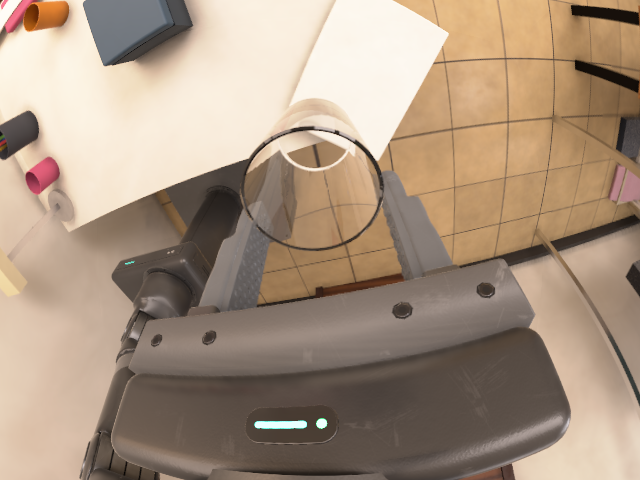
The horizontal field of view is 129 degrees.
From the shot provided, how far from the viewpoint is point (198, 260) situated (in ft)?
2.373

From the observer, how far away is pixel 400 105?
20.09 inches

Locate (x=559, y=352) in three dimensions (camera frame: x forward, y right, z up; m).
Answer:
(1.133, 1.377, -0.647)

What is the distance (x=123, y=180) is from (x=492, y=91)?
5.095 ft

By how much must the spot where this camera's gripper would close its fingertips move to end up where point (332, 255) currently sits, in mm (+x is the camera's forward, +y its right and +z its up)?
(1595, 76, -116)

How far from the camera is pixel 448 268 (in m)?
0.080

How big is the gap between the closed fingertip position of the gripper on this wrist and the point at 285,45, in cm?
46.2

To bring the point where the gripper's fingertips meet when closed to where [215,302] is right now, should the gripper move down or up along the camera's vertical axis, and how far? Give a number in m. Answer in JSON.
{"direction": "down", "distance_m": 0.044}

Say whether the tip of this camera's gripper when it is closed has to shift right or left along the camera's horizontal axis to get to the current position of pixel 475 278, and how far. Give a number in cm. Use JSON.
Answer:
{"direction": "right", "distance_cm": 3.7}

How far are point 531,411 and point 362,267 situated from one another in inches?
70.92

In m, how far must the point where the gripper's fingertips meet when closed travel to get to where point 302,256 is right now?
1.610

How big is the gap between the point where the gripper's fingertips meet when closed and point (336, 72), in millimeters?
436

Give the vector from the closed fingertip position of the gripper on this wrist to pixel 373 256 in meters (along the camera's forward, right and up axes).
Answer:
(1.600, 0.334, -0.124)

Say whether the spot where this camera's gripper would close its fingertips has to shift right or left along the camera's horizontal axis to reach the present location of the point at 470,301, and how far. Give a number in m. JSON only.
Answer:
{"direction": "right", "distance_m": 0.034}

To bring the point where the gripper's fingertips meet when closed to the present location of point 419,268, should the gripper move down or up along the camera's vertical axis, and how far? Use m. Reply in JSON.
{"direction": "down", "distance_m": 0.030}

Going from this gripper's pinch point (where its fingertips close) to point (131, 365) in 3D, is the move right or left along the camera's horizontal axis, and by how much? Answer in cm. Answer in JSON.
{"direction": "left", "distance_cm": 5.8}

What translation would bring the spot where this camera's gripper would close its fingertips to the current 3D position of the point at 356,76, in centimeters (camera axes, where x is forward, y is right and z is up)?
(32.4, 6.9, 29.0)

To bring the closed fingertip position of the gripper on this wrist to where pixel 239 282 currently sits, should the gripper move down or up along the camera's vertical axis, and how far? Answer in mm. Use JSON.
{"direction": "down", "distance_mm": 38}

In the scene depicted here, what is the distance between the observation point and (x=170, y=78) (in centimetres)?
47.4

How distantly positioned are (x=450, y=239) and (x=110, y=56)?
182.2cm
